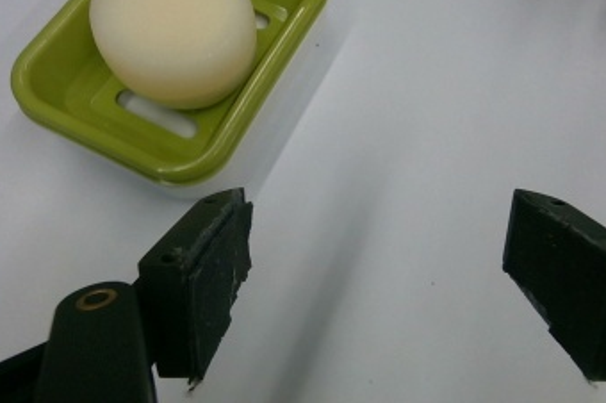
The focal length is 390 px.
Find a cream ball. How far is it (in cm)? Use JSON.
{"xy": [171, 22], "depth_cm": 15.3}
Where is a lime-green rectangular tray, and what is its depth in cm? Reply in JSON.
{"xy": [66, 88], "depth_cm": 17.2}
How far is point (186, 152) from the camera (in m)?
0.178
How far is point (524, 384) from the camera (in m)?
0.179
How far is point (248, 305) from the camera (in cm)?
17.3
